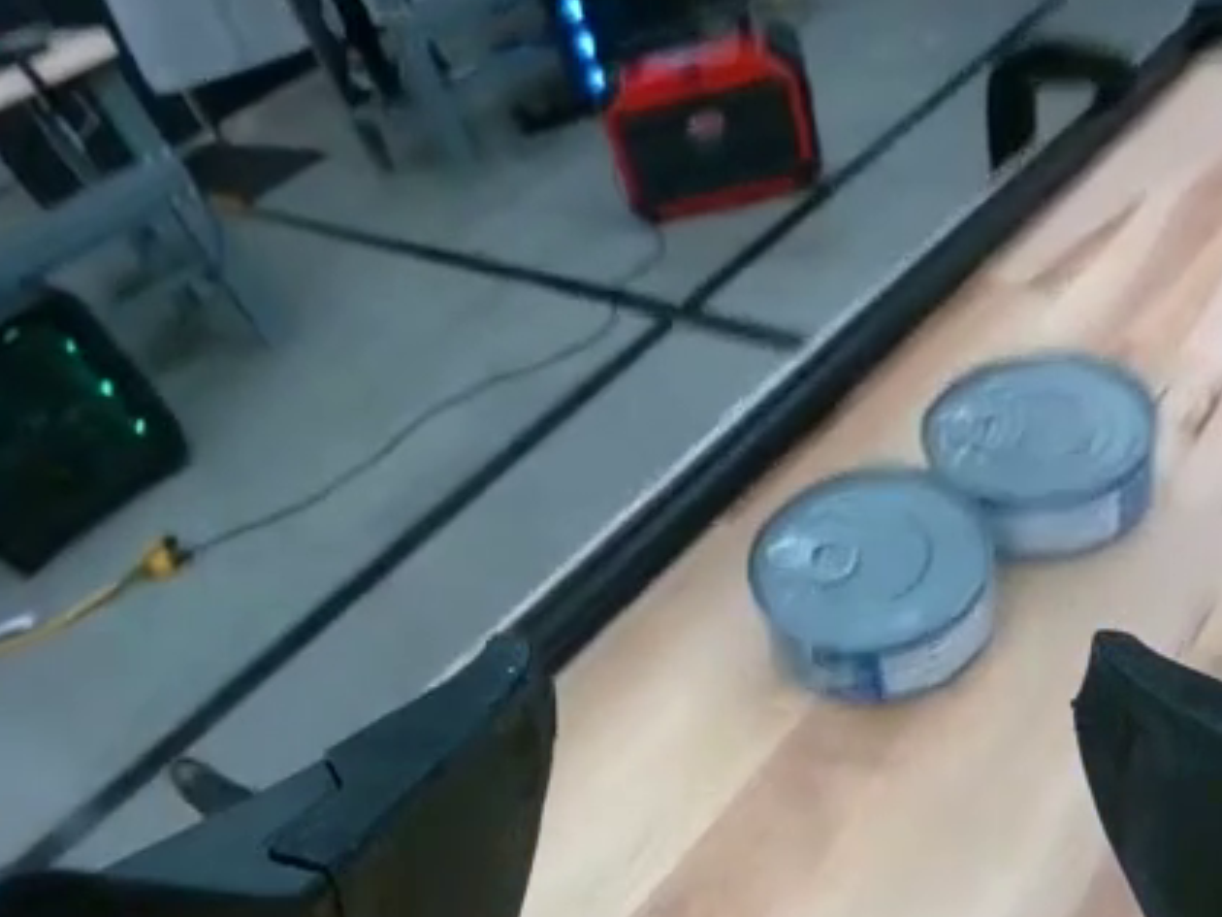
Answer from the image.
* **the can @ (871, 574) width (real) (millimetres):** 83
